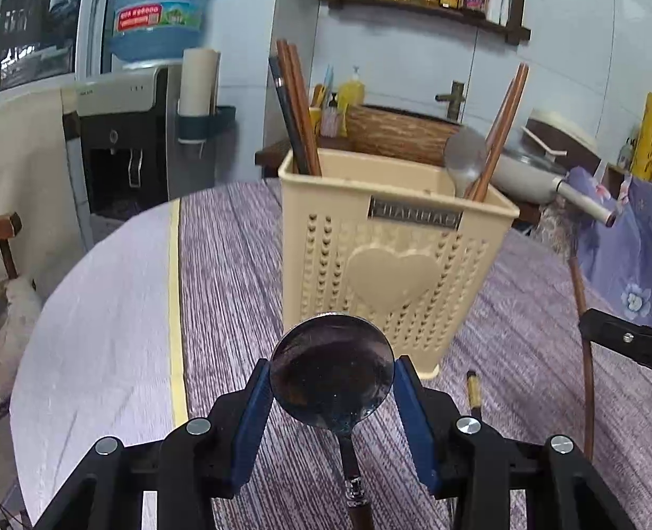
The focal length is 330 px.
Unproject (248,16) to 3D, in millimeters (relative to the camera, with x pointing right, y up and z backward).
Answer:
(-216, 693, -688)

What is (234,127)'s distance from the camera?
2.861 feet

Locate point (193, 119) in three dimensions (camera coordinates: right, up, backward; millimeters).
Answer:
(-310, 345, -665)

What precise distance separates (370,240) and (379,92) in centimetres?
111.0

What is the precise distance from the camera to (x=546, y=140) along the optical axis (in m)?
0.806

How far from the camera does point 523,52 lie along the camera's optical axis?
0.850 metres

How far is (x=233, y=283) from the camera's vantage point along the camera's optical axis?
331 millimetres

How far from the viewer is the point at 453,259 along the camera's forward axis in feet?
0.606

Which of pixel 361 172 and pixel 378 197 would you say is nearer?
pixel 378 197

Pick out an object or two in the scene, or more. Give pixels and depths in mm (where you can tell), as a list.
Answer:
- dark wooden shelf (428, 8)
- window (36, 16)
- water dispenser (121, 149)
- spoon (333, 371): 108 mm

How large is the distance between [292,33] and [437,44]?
0.522 metres

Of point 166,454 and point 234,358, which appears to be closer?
point 166,454

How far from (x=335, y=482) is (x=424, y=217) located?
0.168 m

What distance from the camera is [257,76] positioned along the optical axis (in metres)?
0.784

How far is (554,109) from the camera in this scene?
0.920m

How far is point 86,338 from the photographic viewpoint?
23.4cm

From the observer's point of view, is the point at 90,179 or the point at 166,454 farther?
the point at 90,179

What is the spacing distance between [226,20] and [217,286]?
2.735ft
